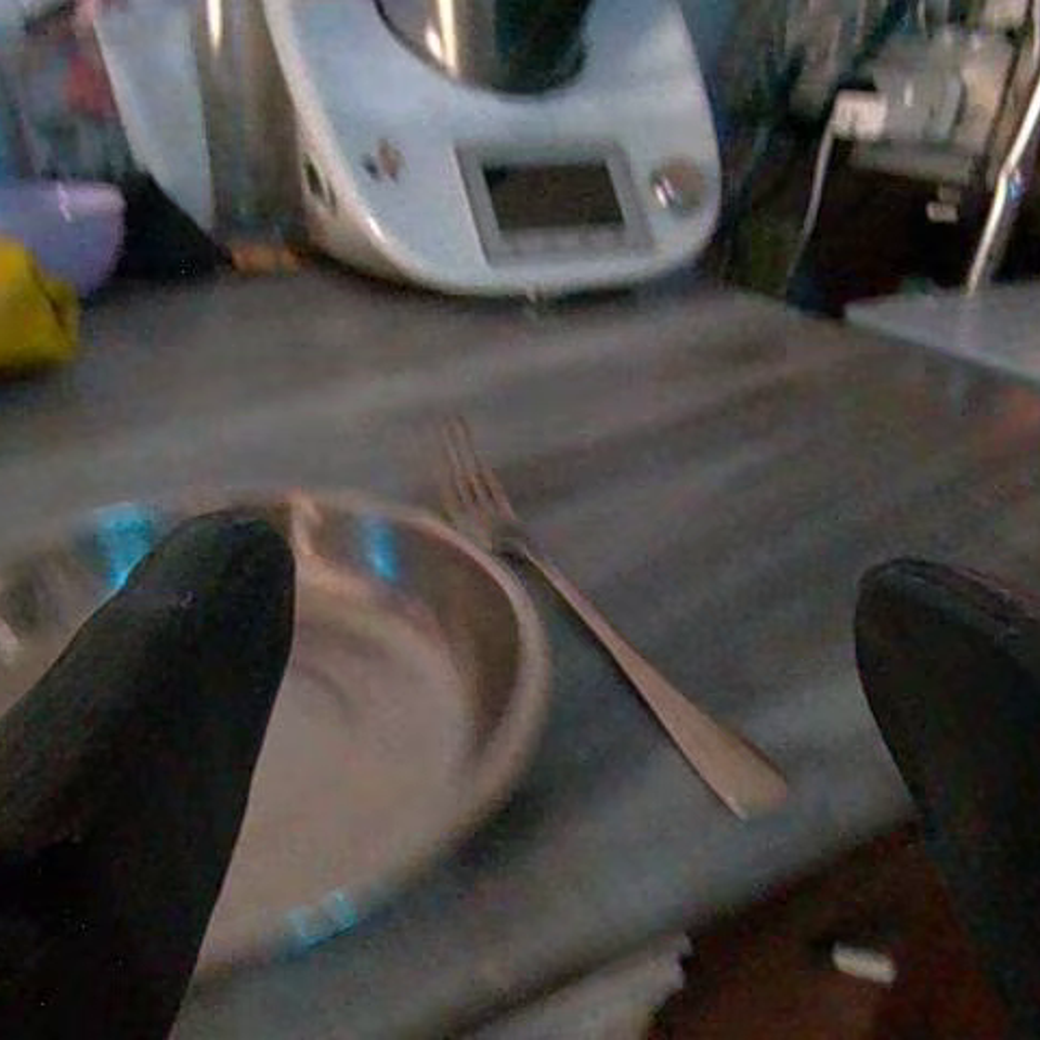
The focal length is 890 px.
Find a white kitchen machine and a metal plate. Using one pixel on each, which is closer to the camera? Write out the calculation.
White kitchen machine: pixel (512, 146), depth ~ 56.8 cm
Metal plate: pixel (414, 687), depth ~ 23.2 cm
Compare the depths: 23.2 < 56.8
Answer: metal plate
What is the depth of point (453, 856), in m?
0.20
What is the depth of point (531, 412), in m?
0.42
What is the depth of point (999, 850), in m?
0.07
